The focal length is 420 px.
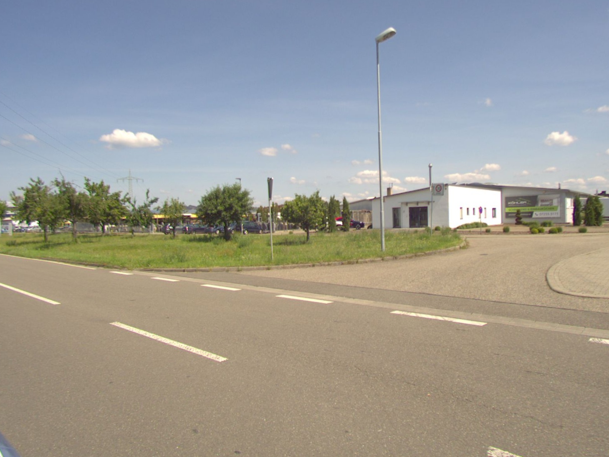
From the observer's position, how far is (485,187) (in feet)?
189

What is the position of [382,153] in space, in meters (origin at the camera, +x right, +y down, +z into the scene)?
(2.99, -2.79, 15.94)

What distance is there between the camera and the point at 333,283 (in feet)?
35.6

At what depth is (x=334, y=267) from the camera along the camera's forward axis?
13.9m

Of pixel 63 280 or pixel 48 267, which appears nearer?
pixel 63 280

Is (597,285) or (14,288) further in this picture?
(14,288)

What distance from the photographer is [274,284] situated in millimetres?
11367

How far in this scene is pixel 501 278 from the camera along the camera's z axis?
10.4 metres

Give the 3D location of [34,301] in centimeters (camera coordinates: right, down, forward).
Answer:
(-591, 156, 932)

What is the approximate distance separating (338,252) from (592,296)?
409 inches

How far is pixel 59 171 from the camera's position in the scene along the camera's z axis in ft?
108

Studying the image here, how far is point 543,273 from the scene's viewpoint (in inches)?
421

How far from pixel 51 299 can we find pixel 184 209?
2575 cm

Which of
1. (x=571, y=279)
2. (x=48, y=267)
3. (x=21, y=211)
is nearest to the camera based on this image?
(x=571, y=279)

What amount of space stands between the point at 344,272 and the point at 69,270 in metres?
11.4

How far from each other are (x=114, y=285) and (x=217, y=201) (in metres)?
18.0

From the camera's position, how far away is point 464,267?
40.8ft

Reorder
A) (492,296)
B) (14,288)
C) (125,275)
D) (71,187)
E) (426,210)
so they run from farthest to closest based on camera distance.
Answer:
(426,210)
(71,187)
(125,275)
(14,288)
(492,296)

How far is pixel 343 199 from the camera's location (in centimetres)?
4602

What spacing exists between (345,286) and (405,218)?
37.8 meters

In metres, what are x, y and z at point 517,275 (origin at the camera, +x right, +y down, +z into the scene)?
(5.57, 1.17, 10.73)

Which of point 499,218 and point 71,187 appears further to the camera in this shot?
point 499,218

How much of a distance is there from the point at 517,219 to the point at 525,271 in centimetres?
4636
